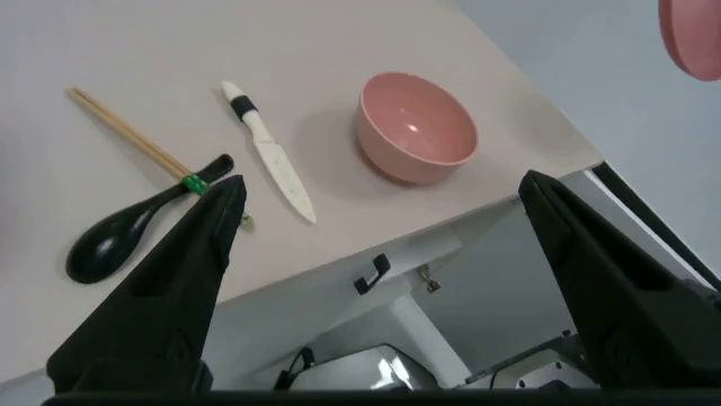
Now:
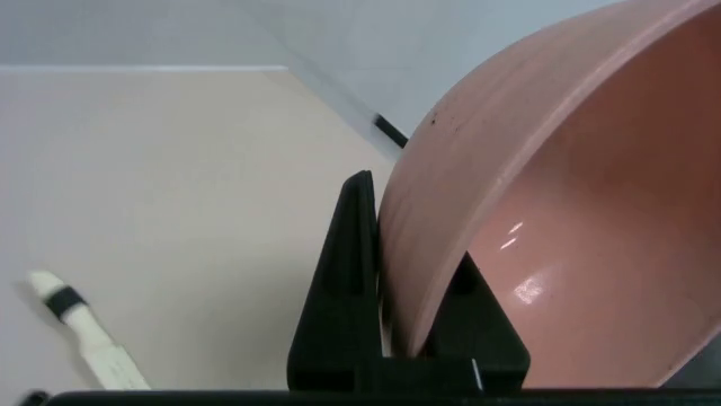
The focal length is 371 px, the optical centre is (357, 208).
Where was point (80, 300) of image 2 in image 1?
[253, 107]
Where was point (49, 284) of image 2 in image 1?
[233, 92]
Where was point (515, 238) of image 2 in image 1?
out of view
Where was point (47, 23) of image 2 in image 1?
out of view
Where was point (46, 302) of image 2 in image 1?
[231, 104]
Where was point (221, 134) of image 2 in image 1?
[366, 20]
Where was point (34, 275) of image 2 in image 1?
[225, 84]
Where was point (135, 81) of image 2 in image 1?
out of view
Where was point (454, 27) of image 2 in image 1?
out of view
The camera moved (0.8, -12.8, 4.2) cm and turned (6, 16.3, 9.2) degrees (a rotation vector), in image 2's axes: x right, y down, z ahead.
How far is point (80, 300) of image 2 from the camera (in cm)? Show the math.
Match in image 1: (253, 107)
Lens distortion: small
With the camera's turn undone = (253, 107) rotated by (-6, -16.3, -9.2) degrees = (116, 166)
Disparity in y = 166 - 300 = -134 px
Pixels from centre = 166 - 208 = -42 px
Depth = (focal length * move down - pixels from centre * move ahead) / disparity = (371 * (-12.8) - (-42) * 4.2) / (-134) = (-4748.8 - (-176.4)) / (-134) = -4572.4 / (-134) = 34.1 cm
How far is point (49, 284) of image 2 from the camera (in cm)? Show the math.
Match in image 1: (233, 92)
Lens distortion: small
With the camera's turn undone = (233, 92) rotated by (-6, -16.3, -9.2) degrees = (88, 152)
Disparity in y = 152 - 284 = -132 px
Pixels from centre = 152 - 208 = -56 px
Depth = (focal length * move down - pixels from centre * move ahead) / disparity = (371 * (-12.8) - (-56) * 4.2) / (-132) = (-4748.8 - (-235.2)) / (-132) = -4513.6 / (-132) = 34.2 cm
